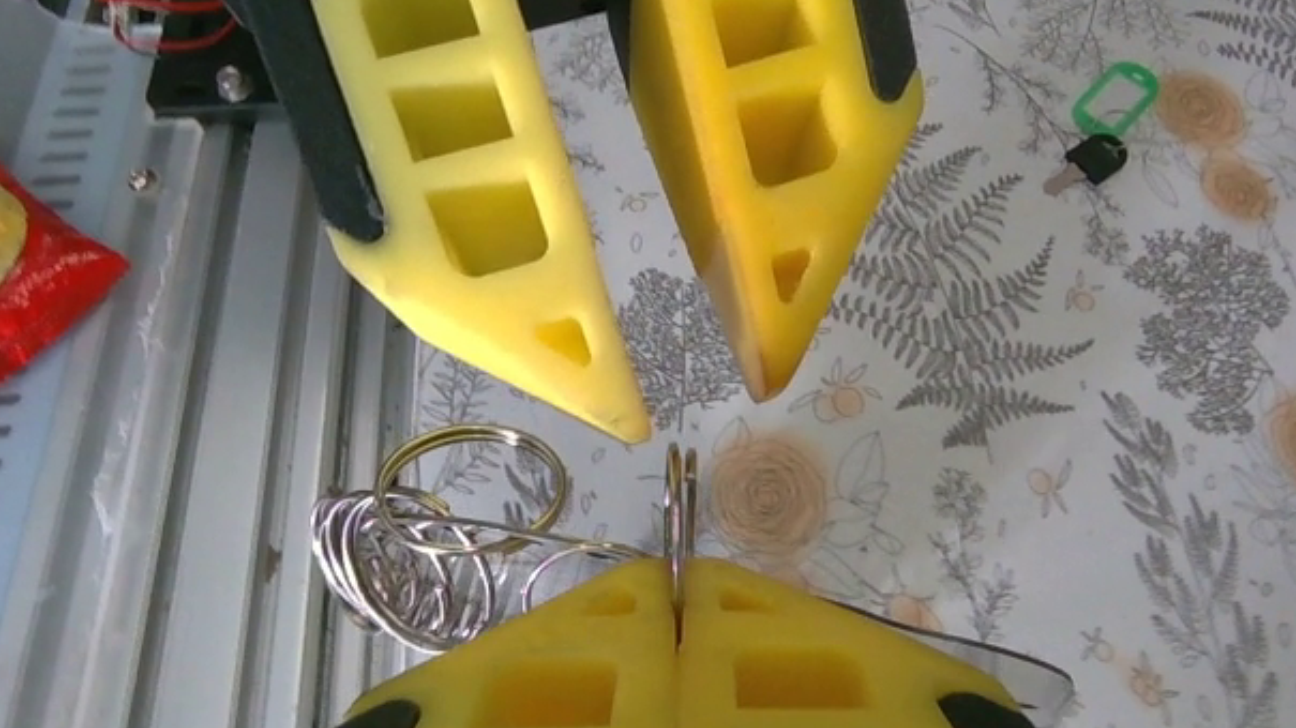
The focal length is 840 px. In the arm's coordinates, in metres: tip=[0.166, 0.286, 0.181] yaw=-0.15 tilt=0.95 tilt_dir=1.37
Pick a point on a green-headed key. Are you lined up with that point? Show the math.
Green-headed key: pixel (1110, 110)
Going straight down, the gripper lands at: (638, 691)
Error right in the image ≈ 0.196 m
Error up in the image ≈ 0.214 m
Image right, in the arm's axes = (cos(yaw), sin(yaw)) = (cos(-0.15), sin(-0.15)) = (0.989, -0.149)
Image up, in the arm's axes = (-sin(yaw), cos(yaw)) = (0.149, 0.989)
Move = error right · image right + error up · image up = 0.196 · (0.989, -0.149) + 0.214 · (0.149, 0.989) = (0.226, 0.182) m
New position = tip + move = (0.166, 0.286) + (0.226, 0.182) = (0.392, 0.468) m
Distance to move = √(0.226² + 0.182²) = 0.290 m
Lined up (within 0.02 m)? 0.290 ≥ 0.02, so no
